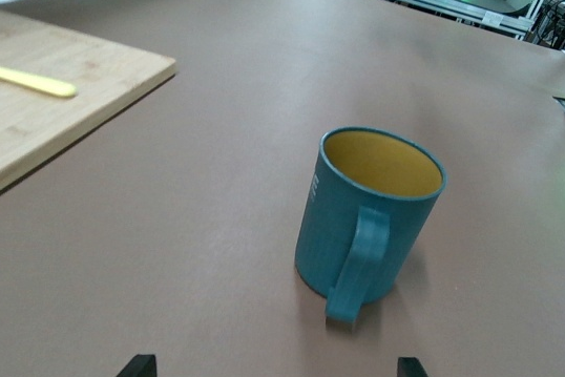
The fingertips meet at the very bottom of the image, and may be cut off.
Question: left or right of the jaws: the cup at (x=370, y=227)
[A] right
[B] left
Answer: A

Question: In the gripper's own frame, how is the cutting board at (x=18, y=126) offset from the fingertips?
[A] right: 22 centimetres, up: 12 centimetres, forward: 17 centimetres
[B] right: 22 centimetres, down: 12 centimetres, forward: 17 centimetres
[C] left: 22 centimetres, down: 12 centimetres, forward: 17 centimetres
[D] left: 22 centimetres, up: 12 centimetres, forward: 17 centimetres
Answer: D

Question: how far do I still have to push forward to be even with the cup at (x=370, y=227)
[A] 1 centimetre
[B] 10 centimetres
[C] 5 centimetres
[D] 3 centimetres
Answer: C

